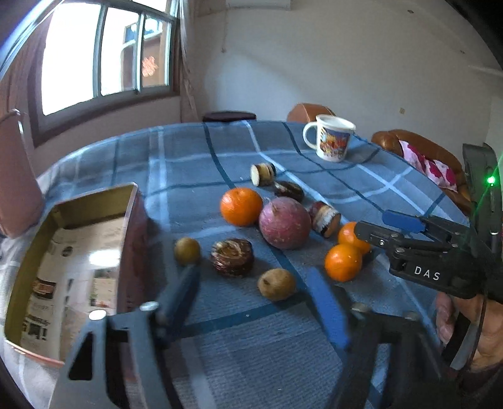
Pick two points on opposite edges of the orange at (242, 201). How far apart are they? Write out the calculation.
True span ≈ 4.4 cm
Endpoints: (233, 225), (247, 188)
Span in pixels = √((247 − 233)² + (225 − 188)²) = 40 px
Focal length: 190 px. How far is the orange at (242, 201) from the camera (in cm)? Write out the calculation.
Depth = focal length × true span / span in pixels = 190 × 4.4 / 40 = 20.9 cm
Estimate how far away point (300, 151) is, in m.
0.450
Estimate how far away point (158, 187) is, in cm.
26.9
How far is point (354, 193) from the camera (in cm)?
30.6
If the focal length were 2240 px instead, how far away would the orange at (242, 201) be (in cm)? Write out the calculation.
Depth = focal length × true span / span in pixels = 2240 × 4.4 / 40 = 246.4 cm
